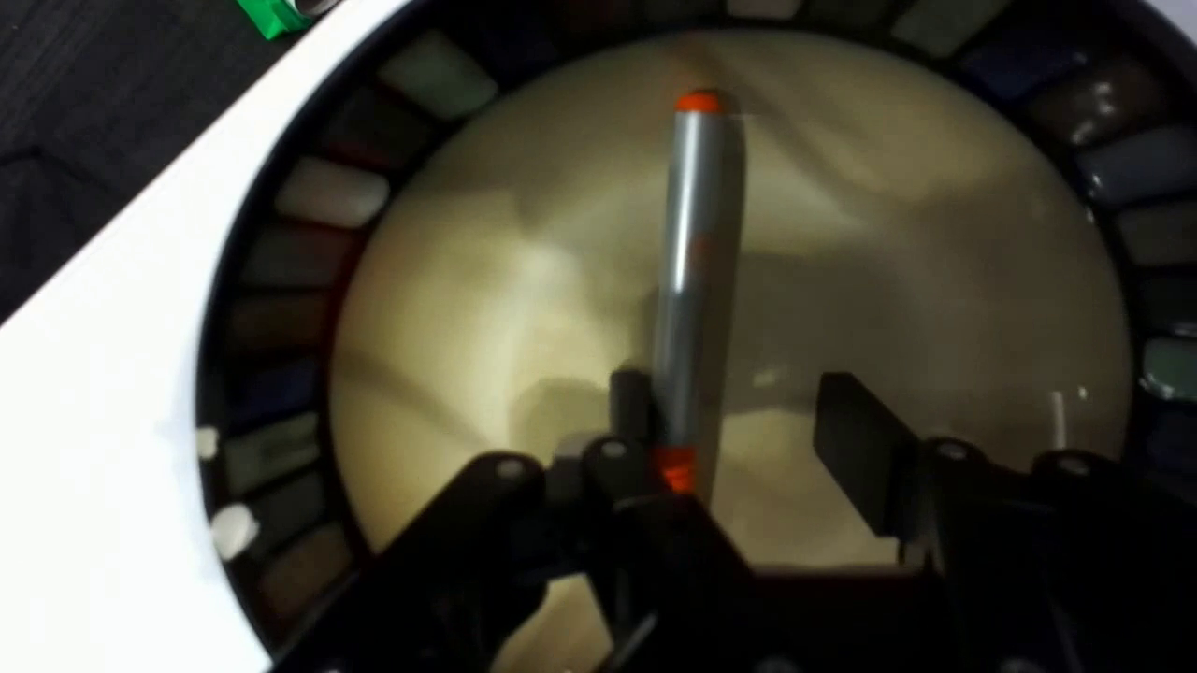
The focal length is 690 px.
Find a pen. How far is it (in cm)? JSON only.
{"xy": [691, 206], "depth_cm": 14.9}
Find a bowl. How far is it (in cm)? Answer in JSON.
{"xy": [449, 290], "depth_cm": 16.3}
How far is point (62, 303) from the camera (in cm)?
17.9
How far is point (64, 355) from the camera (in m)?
0.185
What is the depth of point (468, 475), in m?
0.117
